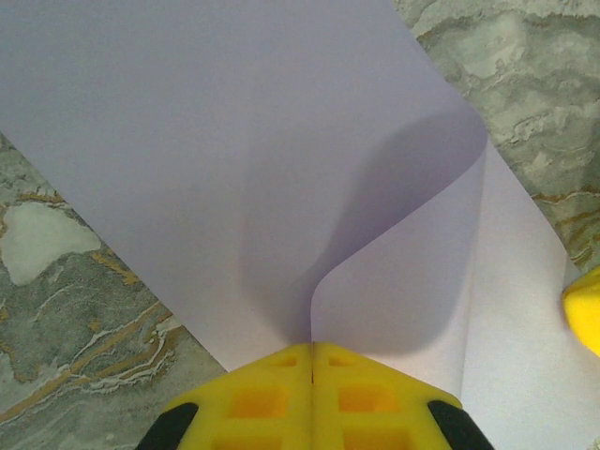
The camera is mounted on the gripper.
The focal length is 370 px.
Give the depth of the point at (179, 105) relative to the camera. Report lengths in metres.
0.093 metres

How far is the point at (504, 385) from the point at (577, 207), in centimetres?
6.1 centimetres

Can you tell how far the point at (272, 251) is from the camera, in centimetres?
9.8 centimetres

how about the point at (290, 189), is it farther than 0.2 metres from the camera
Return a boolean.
false

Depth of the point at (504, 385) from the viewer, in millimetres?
113 millimetres

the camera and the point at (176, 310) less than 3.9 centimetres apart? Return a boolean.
false

